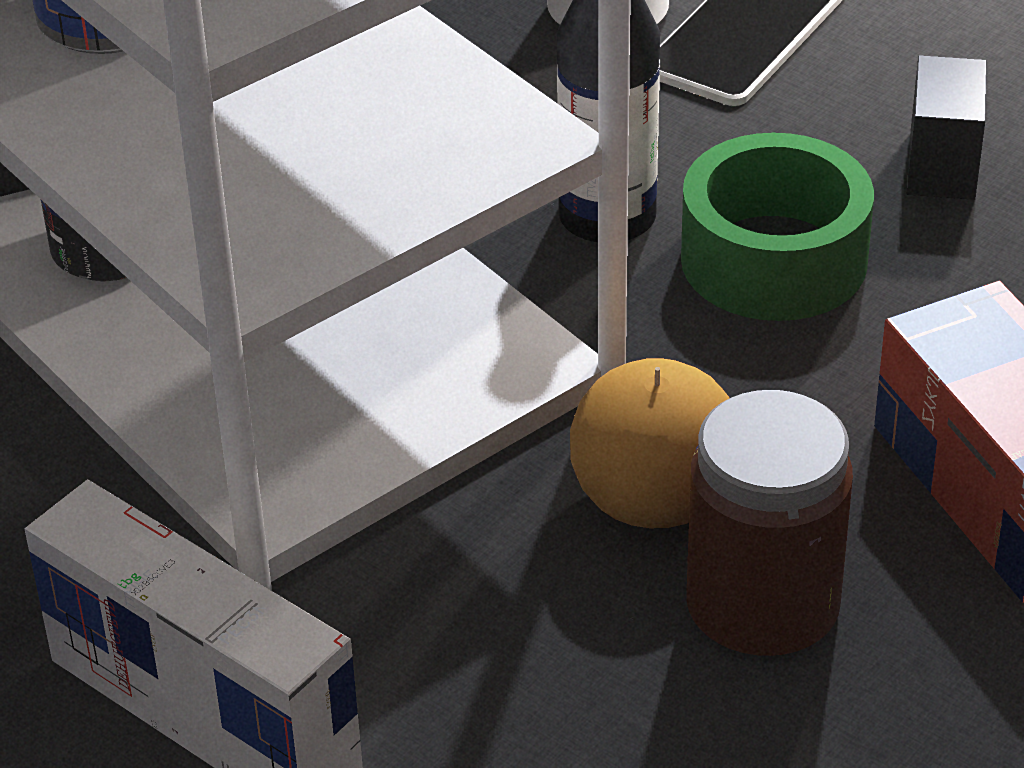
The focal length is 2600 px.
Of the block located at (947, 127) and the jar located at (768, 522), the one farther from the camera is the block.
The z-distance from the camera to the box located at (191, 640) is 1.1 m.
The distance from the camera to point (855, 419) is 1.3 m.
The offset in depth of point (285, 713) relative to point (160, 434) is -0.2 m.
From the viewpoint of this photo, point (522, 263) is 1.4 m away.
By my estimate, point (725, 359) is 1.4 m from the camera.
